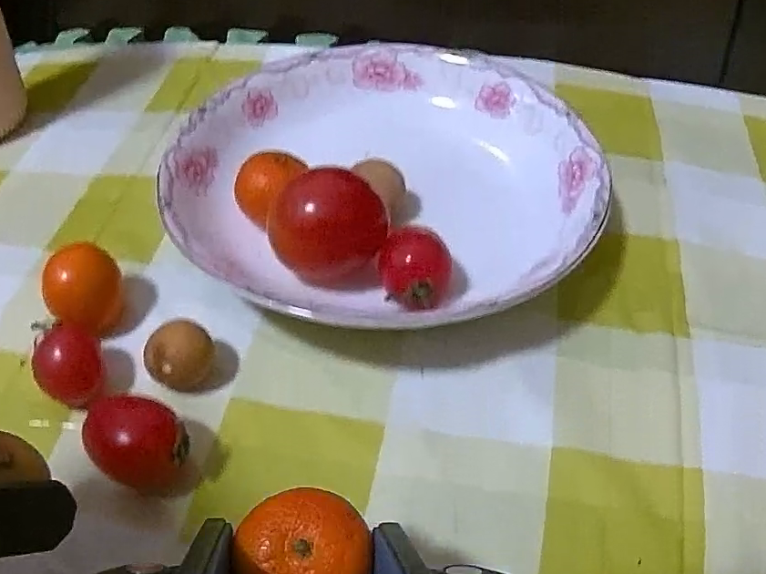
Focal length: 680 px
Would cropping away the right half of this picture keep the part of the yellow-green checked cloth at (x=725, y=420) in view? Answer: no
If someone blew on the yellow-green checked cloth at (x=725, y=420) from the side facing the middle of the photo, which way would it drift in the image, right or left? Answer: right
